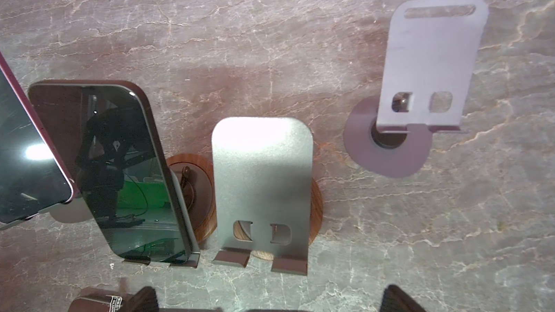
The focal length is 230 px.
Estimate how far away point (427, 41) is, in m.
0.16
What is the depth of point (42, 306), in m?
0.23
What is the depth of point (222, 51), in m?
0.30
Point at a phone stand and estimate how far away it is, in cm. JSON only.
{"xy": [435, 34], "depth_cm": 15.8}
